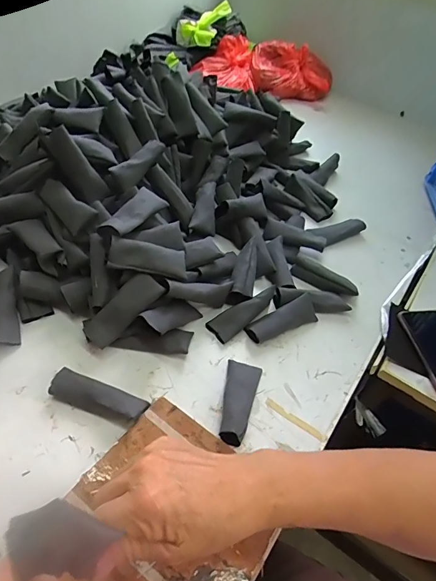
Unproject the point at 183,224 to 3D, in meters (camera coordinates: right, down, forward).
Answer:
(-0.055, -0.104, 0.626)

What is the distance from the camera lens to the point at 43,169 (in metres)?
0.558

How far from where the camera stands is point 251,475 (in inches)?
9.66

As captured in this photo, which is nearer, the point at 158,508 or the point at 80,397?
the point at 158,508

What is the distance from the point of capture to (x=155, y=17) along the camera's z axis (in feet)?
3.511

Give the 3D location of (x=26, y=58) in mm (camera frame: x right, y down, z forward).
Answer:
(-401, -485, 832)

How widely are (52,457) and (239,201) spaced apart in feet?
1.417

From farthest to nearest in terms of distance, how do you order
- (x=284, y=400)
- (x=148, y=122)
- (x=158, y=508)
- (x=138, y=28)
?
(x=138, y=28), (x=148, y=122), (x=284, y=400), (x=158, y=508)

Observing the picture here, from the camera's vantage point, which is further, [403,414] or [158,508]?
[403,414]

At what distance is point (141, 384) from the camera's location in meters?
0.460

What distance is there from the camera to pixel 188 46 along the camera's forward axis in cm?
108.9

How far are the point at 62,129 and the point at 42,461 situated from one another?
409mm

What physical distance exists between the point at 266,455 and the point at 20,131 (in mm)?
571

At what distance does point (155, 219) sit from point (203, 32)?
774 millimetres

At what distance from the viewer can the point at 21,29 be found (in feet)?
2.646

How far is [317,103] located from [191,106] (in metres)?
0.559

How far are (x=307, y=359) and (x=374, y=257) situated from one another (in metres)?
0.271

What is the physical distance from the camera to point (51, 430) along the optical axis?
41.2 centimetres

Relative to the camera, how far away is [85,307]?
49.0 cm

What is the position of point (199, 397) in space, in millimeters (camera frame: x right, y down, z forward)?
(-22, 128, 460)

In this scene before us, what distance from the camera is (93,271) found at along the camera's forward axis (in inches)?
19.06

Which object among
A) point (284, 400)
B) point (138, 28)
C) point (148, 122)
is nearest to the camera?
point (284, 400)

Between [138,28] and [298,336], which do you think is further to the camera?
[138,28]
